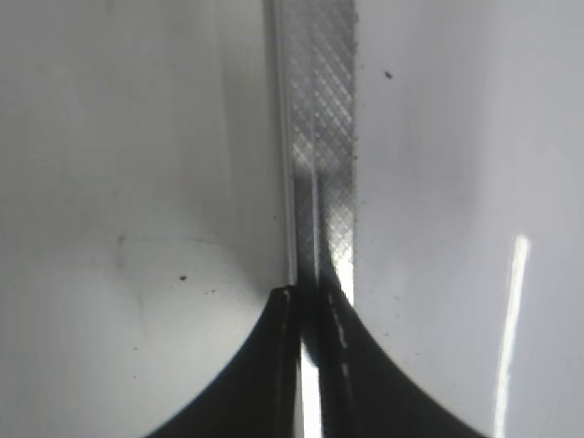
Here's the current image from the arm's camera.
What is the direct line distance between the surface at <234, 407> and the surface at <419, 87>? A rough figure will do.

About 0.09m.

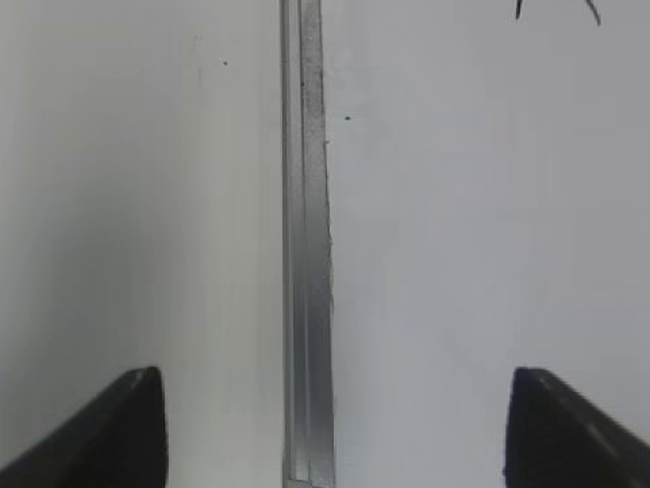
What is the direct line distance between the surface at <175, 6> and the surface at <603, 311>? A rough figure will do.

About 0.25m.

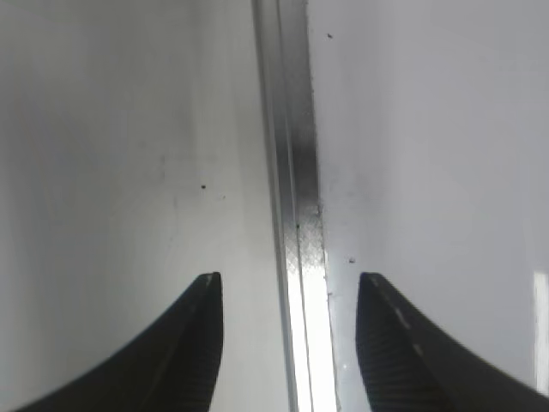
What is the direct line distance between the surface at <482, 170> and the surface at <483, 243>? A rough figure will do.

About 0.03m.

